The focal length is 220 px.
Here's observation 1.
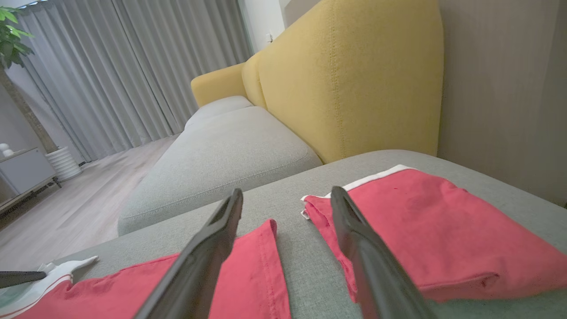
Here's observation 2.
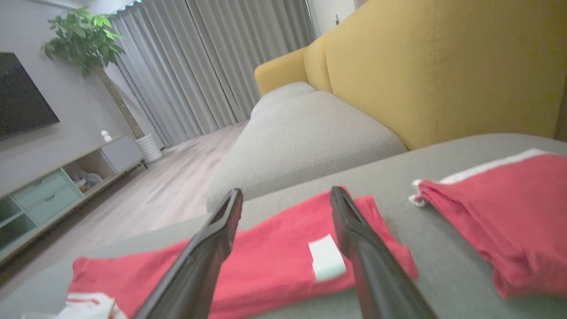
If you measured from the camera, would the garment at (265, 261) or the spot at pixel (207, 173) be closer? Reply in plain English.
the garment at (265, 261)

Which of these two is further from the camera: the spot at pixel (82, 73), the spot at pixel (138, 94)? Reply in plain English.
The spot at pixel (138, 94), it's more distant.

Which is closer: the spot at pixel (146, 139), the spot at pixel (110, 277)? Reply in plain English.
The spot at pixel (110, 277) is nearer the lens.

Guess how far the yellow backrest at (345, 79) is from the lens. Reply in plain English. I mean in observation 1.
0.462 m or so.

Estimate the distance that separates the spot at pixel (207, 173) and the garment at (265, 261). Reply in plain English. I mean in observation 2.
Approximately 1.713 m.

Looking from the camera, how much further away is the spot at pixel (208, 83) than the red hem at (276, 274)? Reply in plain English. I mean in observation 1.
by 2.299 m

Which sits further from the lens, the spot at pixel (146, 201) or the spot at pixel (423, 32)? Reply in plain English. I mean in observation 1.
It would be the spot at pixel (146, 201).

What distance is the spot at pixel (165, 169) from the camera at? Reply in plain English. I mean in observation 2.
The camera is 2.466 m from the spot at pixel (165, 169).

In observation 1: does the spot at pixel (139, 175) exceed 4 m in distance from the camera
nope

